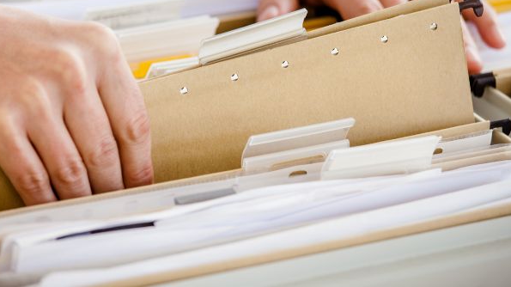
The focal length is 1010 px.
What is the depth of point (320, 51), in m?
0.594
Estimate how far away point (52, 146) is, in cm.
56.5
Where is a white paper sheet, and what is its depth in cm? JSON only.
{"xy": [251, 218], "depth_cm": 54.3}
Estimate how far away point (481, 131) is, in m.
0.594
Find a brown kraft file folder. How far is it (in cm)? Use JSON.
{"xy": [261, 100], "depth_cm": 60.3}
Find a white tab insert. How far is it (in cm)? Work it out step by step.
Position in the image: (381, 158)
Opposite edges: (322, 167), (435, 148)
Apparent size = √((435 − 322)² + (167 − 148)²) = 115 px
True size ≈ 6.3 cm
Depth = focal length × true size ÷ apparent size = 1010 × 6.3 ÷ 115 = 55.3 cm
